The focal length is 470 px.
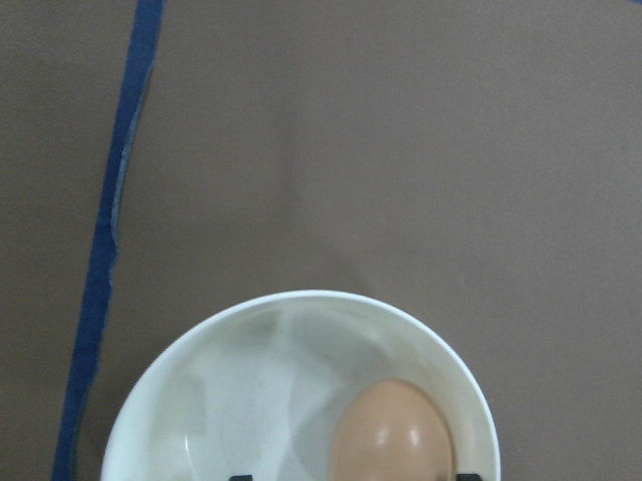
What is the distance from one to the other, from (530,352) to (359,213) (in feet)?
0.31

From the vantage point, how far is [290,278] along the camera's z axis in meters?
0.18

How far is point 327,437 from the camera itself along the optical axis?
0.18 metres

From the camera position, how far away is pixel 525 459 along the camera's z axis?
19.9 centimetres

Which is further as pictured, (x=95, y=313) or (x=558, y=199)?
(x=558, y=199)

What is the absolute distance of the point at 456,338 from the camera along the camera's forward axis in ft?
0.63

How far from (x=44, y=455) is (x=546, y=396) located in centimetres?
20.2

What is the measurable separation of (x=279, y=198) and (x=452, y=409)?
0.336 ft

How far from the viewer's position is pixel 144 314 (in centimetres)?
17.6

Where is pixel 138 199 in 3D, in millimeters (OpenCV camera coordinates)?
(-68, -16, 175)

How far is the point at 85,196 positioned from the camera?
17.2 centimetres

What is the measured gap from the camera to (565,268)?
7.79 inches

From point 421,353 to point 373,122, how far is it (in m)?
0.09

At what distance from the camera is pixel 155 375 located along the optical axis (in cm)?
15.8

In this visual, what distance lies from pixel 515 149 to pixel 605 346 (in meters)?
0.09

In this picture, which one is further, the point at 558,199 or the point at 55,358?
the point at 558,199

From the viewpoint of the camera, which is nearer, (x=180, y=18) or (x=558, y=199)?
(x=180, y=18)

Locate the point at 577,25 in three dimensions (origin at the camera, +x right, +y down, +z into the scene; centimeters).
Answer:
(10.7, -9.1, 19.4)

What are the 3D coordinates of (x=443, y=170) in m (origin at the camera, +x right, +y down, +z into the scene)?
(0.050, -0.029, 0.189)

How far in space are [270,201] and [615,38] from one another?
0.530 ft

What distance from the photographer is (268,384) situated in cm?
18.0
